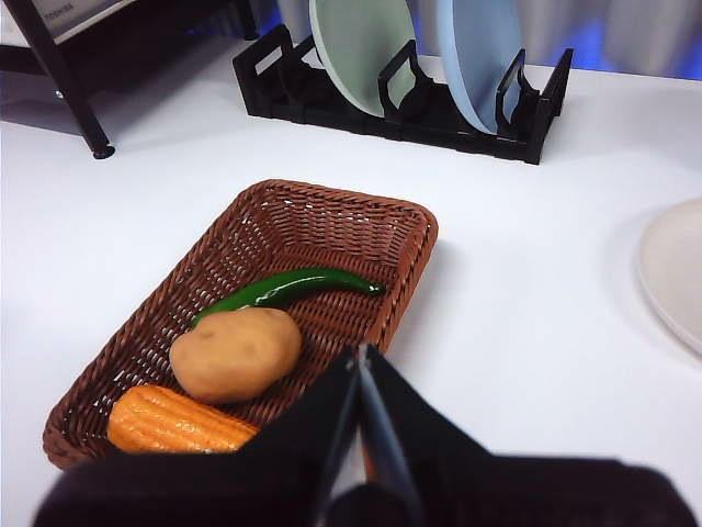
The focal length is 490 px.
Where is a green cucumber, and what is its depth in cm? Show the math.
Pixel: (286, 290)
Edges: (282, 272), (288, 306)
Size in pixels = sqrt((288 - 282)**2 + (306 - 272)**2) = 35 px
Physical size ~ 3.2 cm
Distance from the camera = focal length * physical size / size in pixels = 490 * 3.2 / 35 = 44.8 cm
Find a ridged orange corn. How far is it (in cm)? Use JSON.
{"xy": [177, 422], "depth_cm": 32.2}
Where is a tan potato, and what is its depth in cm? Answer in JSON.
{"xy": [233, 351], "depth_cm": 34.6}
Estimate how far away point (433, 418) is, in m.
0.09
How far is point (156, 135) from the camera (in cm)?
72.6
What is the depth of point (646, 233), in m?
0.45
